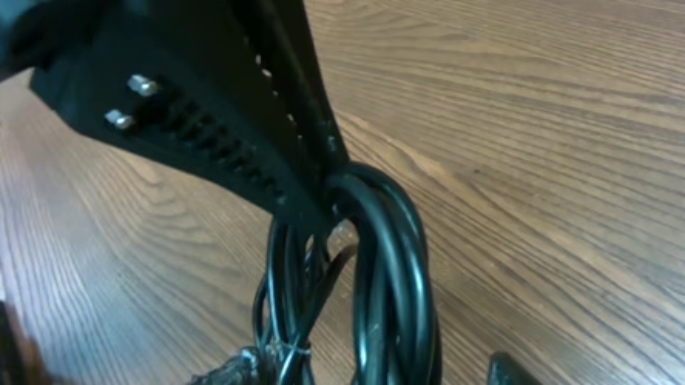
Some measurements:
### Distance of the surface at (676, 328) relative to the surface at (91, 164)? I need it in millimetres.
About 622 mm.

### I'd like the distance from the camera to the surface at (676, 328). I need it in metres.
About 0.245 m.

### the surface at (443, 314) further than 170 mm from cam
Yes.

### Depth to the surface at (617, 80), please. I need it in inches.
About 13.4 in.

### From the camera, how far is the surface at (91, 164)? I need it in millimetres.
About 631 mm.

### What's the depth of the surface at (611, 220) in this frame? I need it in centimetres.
About 29.0 cm.

